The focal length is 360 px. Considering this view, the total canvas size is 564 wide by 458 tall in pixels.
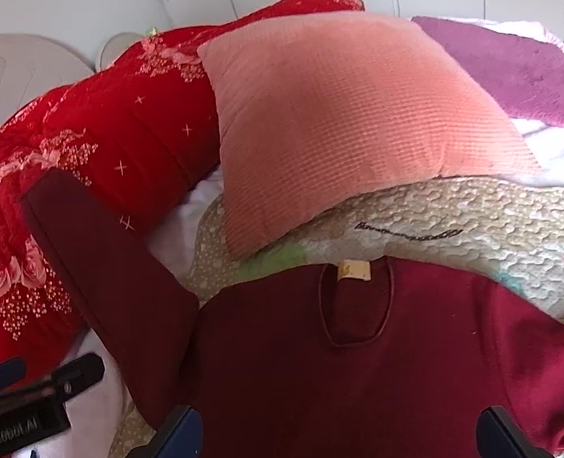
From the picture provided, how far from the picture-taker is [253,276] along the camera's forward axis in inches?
16.37

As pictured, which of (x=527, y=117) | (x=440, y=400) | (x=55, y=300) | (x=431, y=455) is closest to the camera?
(x=431, y=455)

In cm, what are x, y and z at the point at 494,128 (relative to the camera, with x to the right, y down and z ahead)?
(25.1, -13.8, 37.4)

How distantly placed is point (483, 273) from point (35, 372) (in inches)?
21.86

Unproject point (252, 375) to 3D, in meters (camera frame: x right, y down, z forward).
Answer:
(-0.031, 0.136, 0.317)

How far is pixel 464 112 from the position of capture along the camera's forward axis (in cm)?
37.1

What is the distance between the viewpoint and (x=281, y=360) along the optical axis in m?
0.319

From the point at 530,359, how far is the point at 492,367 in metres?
0.037

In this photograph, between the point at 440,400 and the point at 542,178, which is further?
the point at 542,178

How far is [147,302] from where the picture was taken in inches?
15.45

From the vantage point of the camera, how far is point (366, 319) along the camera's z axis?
1.051ft

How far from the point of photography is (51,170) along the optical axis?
40.4cm

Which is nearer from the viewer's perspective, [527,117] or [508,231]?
[508,231]

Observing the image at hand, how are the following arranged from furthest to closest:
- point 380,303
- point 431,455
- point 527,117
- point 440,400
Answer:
point 527,117
point 380,303
point 440,400
point 431,455

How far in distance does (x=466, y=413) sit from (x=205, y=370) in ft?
0.831

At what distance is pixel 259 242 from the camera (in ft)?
1.361

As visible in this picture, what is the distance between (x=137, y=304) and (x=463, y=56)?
709mm

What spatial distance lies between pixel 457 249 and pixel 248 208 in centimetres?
23.8

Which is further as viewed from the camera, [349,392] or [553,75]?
[553,75]

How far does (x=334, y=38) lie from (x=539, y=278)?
0.384 metres

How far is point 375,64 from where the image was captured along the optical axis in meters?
0.390

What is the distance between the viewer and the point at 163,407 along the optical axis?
0.316 metres

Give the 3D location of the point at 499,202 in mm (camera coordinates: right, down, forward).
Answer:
(265, -46, 385)
